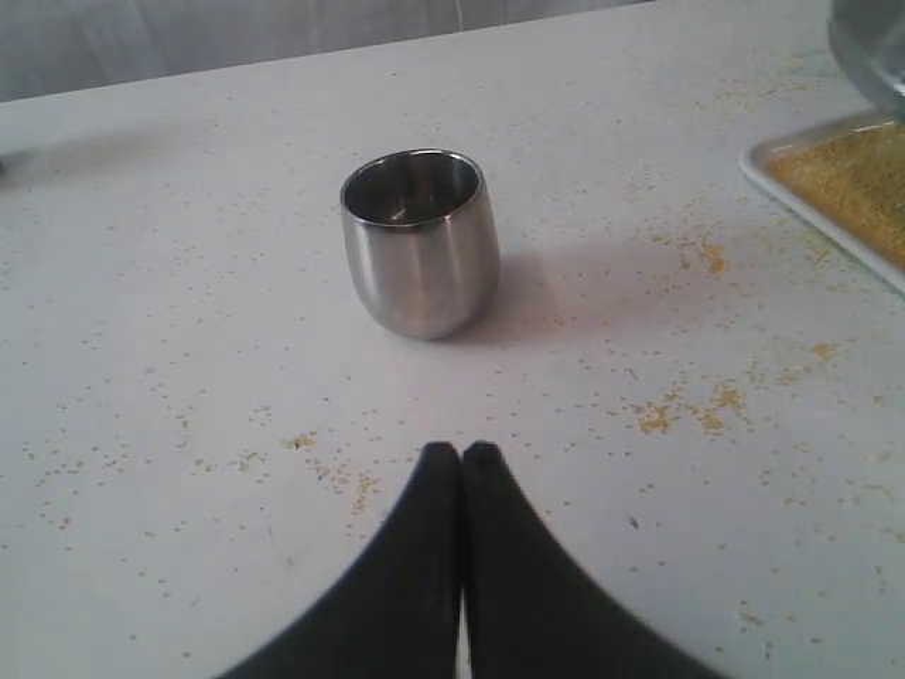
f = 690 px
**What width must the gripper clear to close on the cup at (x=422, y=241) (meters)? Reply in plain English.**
The cup at (x=422, y=241) is approximately 0.073 meters in width.

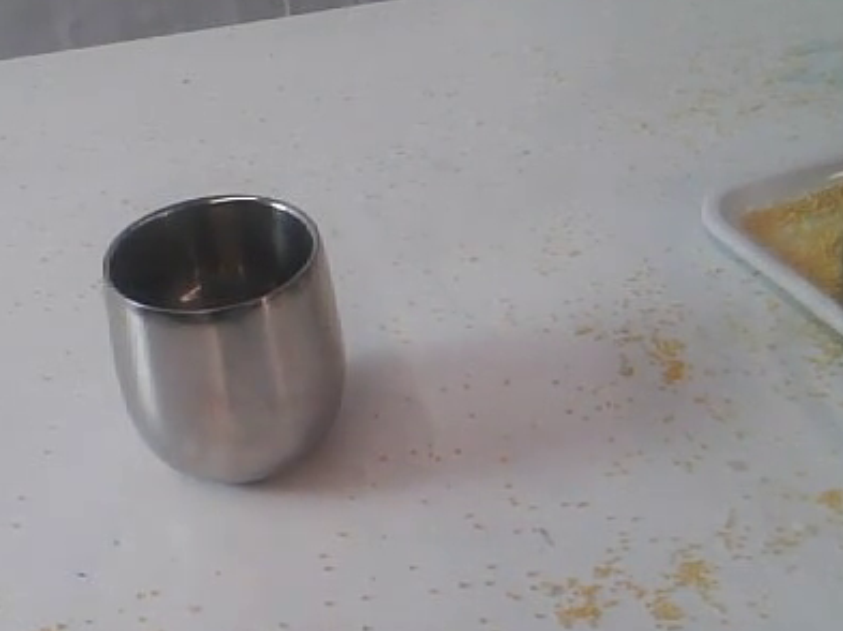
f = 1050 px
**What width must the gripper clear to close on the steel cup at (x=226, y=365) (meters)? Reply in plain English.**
The steel cup at (x=226, y=365) is approximately 0.071 meters in width.

